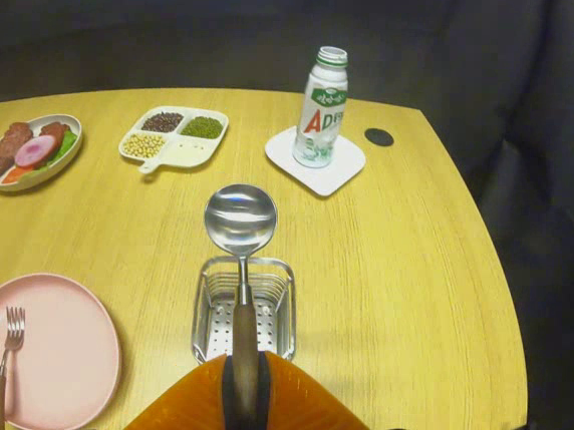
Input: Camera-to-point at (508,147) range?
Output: About 0.645 metres
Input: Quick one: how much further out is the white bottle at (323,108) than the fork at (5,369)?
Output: About 0.206 metres
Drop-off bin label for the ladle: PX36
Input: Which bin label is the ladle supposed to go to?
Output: Bin PX36
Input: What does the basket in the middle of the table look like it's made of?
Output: It looks like it's made of shiny metal.
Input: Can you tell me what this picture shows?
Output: A gripper holds a metal ladle with a dark handle over a wooden table set with a metal basket, a pink plate with a fork, a bottle on a white dish, a divided tray of beans and a bowl of food.
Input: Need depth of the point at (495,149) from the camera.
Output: About 0.709 metres
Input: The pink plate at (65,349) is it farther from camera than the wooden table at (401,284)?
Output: No
